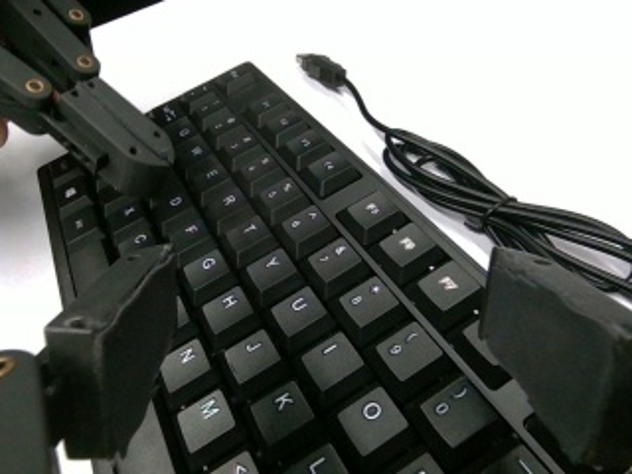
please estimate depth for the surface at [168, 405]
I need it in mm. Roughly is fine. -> It's 123 millimeters away.
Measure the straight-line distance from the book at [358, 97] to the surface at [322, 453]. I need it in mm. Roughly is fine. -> This photo doesn't show any book.
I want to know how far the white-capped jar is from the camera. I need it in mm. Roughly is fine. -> I can't answer that: there isn't a white-capped jar in the photo.
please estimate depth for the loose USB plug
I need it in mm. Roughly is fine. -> Roughly 237 millimeters from the viewpoint.
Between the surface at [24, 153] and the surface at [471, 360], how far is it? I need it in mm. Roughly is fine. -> 264 millimeters or so.
